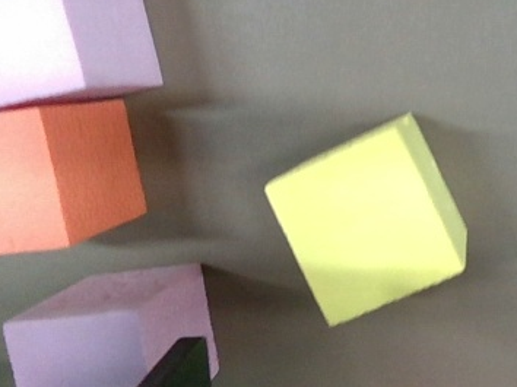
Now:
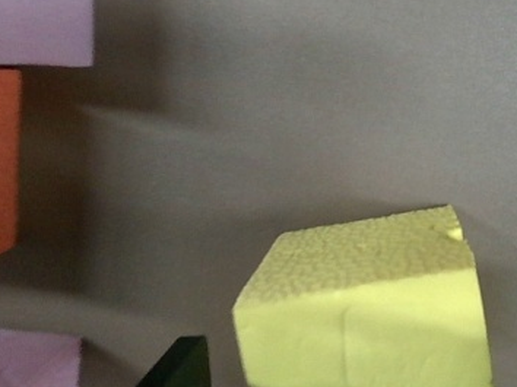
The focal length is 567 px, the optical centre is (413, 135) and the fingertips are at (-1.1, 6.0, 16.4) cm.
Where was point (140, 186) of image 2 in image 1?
[212, 155]
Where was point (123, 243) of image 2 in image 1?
[210, 194]
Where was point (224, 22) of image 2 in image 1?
[234, 33]
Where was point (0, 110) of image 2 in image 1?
[117, 126]
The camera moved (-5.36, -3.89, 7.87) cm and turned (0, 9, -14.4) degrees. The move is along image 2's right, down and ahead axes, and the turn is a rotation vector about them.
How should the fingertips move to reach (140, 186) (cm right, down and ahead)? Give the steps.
Match in image 1: (212, 155)
Lens distortion: small
With the camera's turn undone = (212, 155) rotated by (0, -9, 14.4) degrees = (107, 90)
Shift in y = 90 - 186 = -96 px
Pixels from centre = 90 - 135 = -45 px
Depth = (focal length * move down - pixels from centre * move ahead) / shift = (567 * (-3.89) - (-45) * 7.87) / (-96) = (-2205.63 - (-354.15)) / (-96) = -1851.48 / (-96) = 19.3 cm
Right of the camera = (x - centre x) * depth / focal length = (140 - 413) * 19.3 / 567 = -9.3 cm
Down from the camera = (y - centre y) * depth / focal length = (186 - 135) * 19.3 / 567 = 1.7 cm
From the fingertips = (right, down, depth) - fingertips = (-9.3, 1.7, 19.3) - (-1.1, 6.0, 16.4) = (-8.2, -4.3, 2.9) cm
Between the fingers? no
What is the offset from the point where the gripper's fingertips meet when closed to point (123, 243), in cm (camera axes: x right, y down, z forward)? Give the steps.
Match in image 1: (210, 194)
Lens distortion: small
With the camera's turn undone = (210, 194) rotated by (0, -9, 14.4) degrees = (94, 130)
Shift in y = 130 - 243 = -113 px
Pixels from centre = 130 - 135 = -5 px
Depth = (focal length * move down - pixels from centre * move ahead) / shift = (567 * (-3.89) - (-5) * 7.87) / (-113) = (-2205.63 - (-39.35)) / (-113) = -2166.28 / (-113) = 19.2 cm
Right of the camera = (x - centre x) * depth / focal length = (123 - 413) * 19.2 / 567 = -9.8 cm
Down from the camera = (y - centre y) * depth / focal length = (243 - 135) * 19.2 / 567 = 3.7 cm
From the fingertips = (right, down, depth) - fingertips = (-9.8, 3.7, 19.2) - (-1.1, 6.0, 16.4) = (-8.7, -2.3, 2.8) cm
Between the fingers? no
